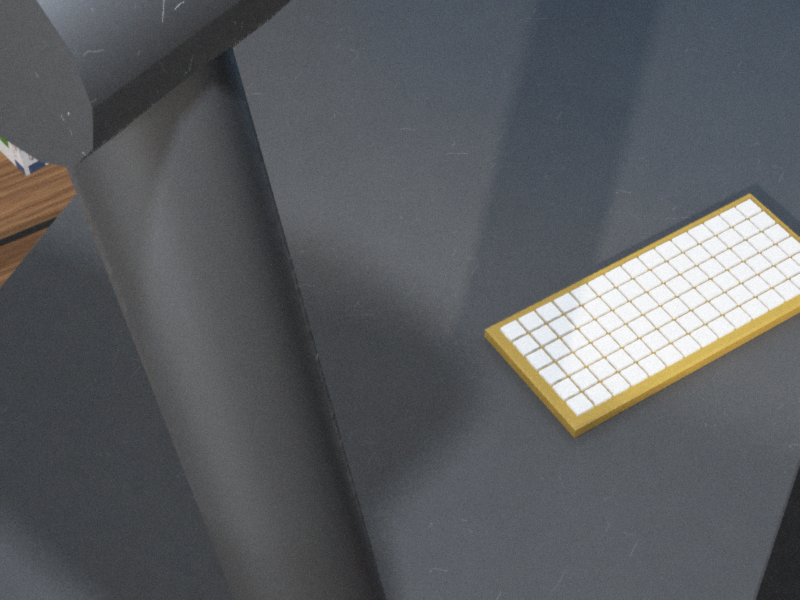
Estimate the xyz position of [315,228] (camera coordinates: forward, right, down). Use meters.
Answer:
(1.430, -0.079, -0.067)

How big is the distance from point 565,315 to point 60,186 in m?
0.866

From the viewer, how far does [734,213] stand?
140.9 centimetres

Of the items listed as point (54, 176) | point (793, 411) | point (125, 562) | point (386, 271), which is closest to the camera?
point (125, 562)

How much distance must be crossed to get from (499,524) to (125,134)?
2.249ft

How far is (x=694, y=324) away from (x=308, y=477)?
647mm

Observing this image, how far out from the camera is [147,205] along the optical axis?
2.049 feet

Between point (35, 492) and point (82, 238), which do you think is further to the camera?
point (82, 238)

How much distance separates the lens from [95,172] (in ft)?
2.032

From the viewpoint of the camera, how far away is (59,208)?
193.5cm

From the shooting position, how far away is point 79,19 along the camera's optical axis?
0.534 meters

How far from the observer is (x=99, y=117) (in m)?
0.556

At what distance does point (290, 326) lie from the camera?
27.66 inches

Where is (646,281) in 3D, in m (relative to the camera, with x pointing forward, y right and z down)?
(1.357, 0.218, -0.016)

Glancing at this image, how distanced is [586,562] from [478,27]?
65.4cm

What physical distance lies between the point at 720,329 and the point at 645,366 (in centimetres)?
7.9

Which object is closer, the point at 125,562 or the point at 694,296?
the point at 125,562

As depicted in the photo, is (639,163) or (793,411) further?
(639,163)

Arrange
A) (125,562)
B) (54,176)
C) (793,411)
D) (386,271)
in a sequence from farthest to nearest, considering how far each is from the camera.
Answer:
(54,176), (386,271), (793,411), (125,562)

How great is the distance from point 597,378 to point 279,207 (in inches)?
14.03

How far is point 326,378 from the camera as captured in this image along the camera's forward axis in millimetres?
1313

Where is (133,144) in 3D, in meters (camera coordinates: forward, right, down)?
(0.603, -0.105, -0.061)

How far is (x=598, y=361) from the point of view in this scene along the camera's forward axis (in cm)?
129.8
